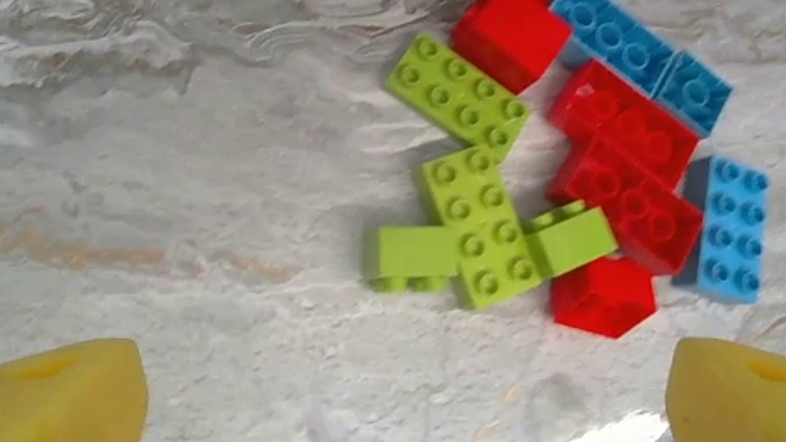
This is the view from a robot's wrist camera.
If the robot picked up the light blue brick at [722, 269], it would carry it to the lime green brick at [431, 80] by moving it to the left in the frame.
The lime green brick at [431, 80] is the target; the vertical direction the light blue brick at [722, 269] needs to travel in the image is up.
